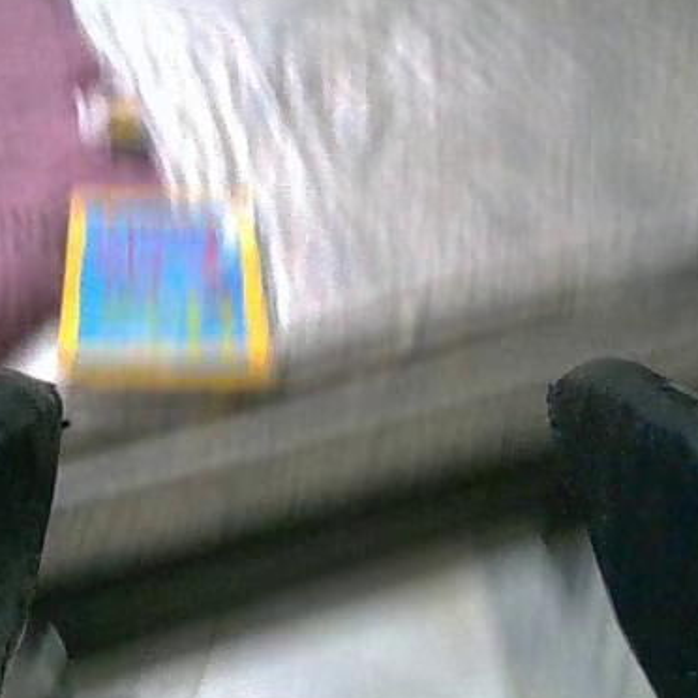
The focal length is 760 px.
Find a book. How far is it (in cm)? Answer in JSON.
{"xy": [162, 301], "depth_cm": 60.1}
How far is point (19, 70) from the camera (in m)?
0.822
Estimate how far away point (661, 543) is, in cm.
7.7
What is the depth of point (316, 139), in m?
0.744
